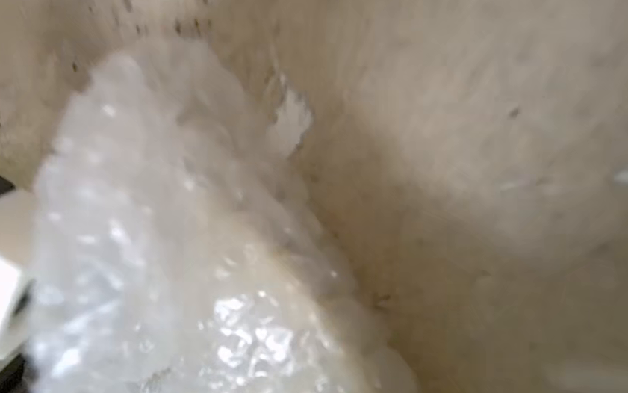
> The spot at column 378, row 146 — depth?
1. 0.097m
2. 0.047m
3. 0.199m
1.
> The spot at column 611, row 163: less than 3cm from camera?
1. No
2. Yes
1.
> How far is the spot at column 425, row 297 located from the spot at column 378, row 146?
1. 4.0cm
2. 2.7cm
2.
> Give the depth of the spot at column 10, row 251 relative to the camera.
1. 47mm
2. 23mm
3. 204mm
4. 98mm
4.
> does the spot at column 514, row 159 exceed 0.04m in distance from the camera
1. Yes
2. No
1.
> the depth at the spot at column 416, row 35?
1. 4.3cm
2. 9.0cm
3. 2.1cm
2.
